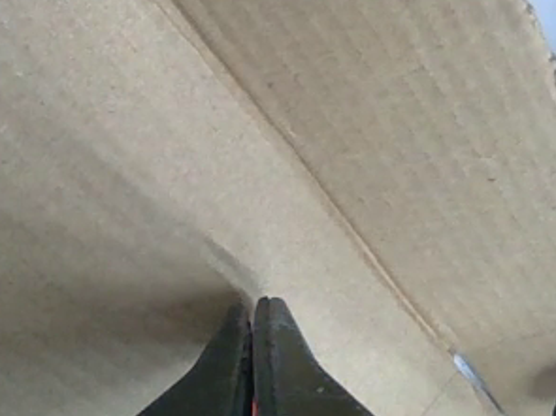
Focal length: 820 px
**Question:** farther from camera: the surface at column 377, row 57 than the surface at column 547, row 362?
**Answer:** nope

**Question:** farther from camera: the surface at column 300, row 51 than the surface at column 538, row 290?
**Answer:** nope

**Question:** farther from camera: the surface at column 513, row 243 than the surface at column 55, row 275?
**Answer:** yep

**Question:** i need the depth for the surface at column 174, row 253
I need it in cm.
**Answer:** approximately 14.2 centimetres

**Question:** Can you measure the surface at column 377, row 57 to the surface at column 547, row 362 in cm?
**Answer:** approximately 9.9 centimetres

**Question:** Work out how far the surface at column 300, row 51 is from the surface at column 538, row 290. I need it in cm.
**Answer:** approximately 7.6 centimetres

